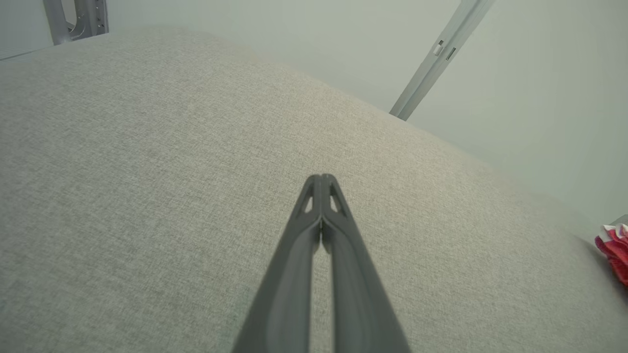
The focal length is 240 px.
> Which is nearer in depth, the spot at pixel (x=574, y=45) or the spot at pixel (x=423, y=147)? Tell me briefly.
The spot at pixel (x=423, y=147), by the look of it.
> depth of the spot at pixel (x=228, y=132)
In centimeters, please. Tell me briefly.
Depth: 23.5 cm.
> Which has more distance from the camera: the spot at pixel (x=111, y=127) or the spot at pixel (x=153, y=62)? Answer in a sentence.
It would be the spot at pixel (x=153, y=62).
